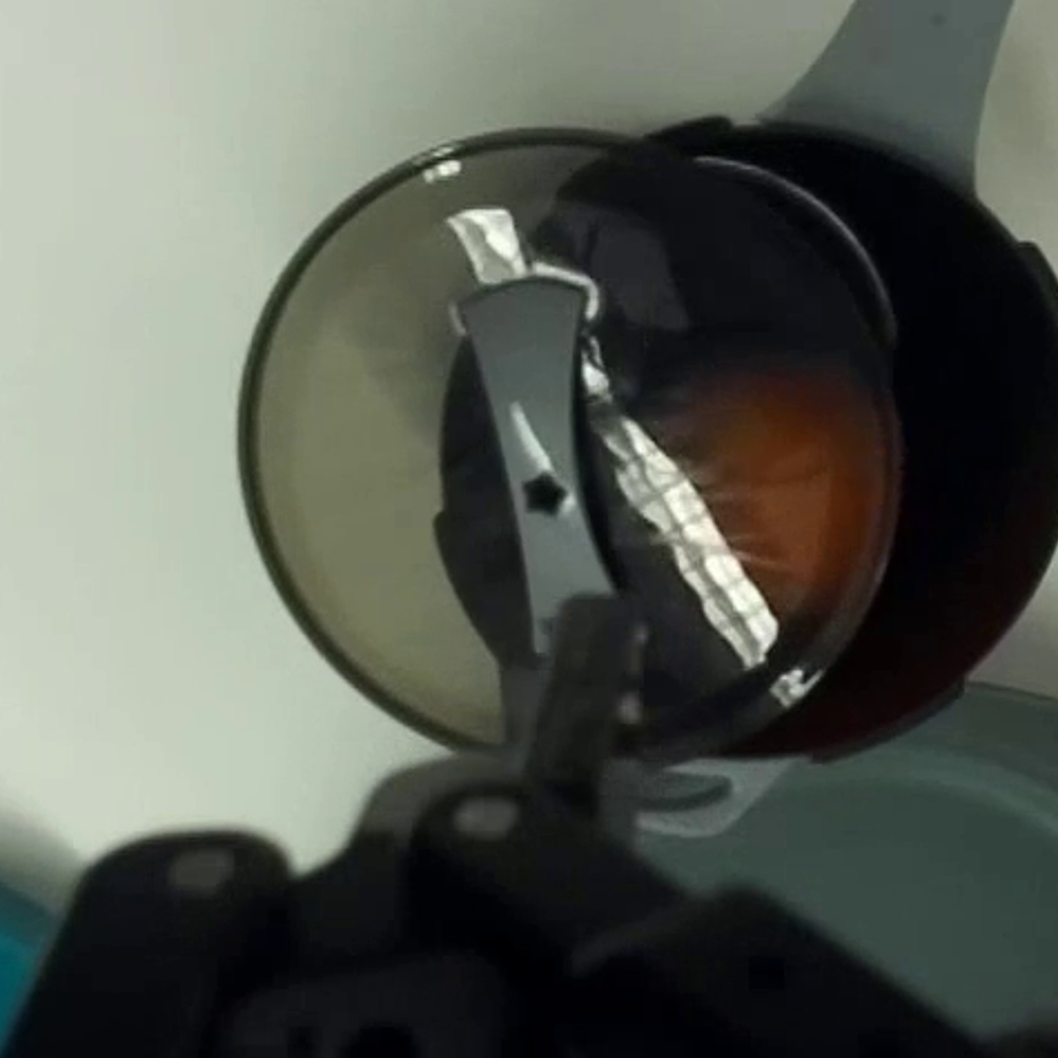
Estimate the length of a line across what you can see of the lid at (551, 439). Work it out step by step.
Actual size ≈ 11.2 cm
Opposite edges: (241, 412), (896, 469)
Size in pixels = √((896 − 241)² + (469 − 412)²) = 657 px
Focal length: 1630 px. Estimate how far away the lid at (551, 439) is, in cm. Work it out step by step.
Distance = focal length × actual size / size in pixels = 1630 × 11.2 / 657 = 27.8 cm
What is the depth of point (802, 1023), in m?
0.09
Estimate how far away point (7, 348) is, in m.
0.33
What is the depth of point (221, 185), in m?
0.33
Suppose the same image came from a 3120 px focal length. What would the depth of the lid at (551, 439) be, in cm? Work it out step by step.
Distance = focal length × actual size / size in pixels = 3120 × 11.2 / 657 = 53.2 cm
